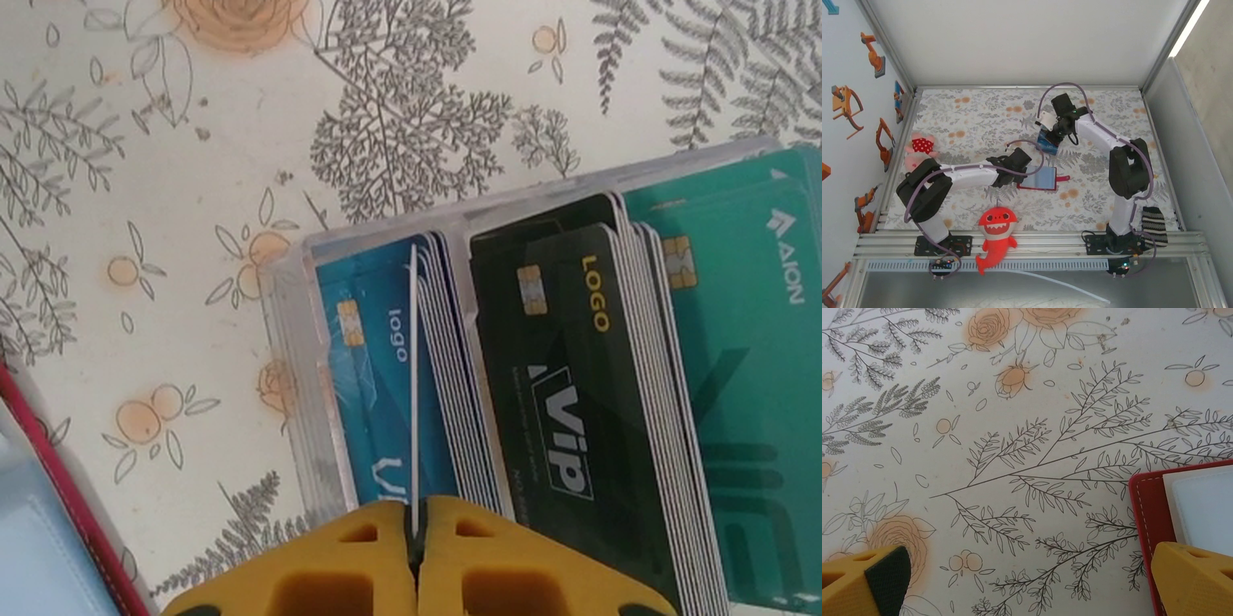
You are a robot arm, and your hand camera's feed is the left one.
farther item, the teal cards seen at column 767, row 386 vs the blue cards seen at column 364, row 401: The blue cards.
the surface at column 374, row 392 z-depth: 5.8 inches.
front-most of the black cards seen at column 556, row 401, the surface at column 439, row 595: The surface at column 439, row 595.
